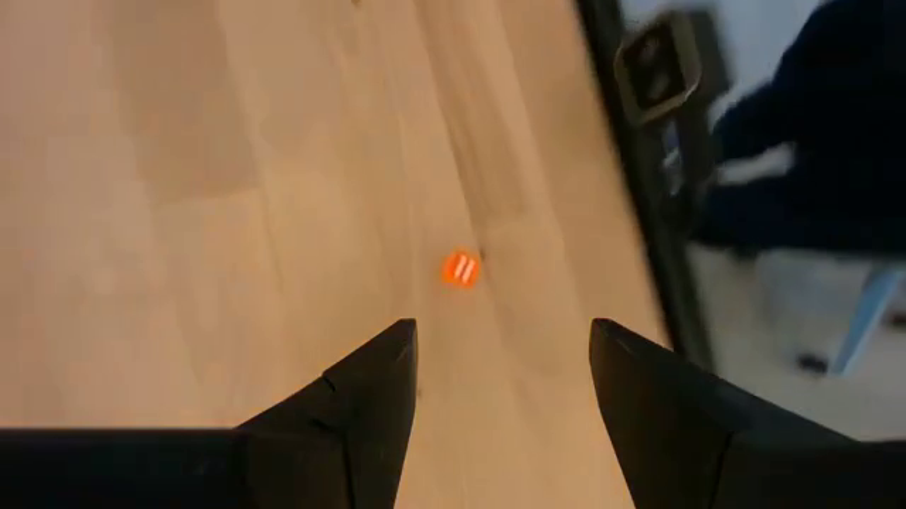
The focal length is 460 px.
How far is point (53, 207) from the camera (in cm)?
19.4
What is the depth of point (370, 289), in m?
0.228
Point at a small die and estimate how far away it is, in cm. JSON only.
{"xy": [460, 269], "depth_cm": 23.7}
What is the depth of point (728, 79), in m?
0.233
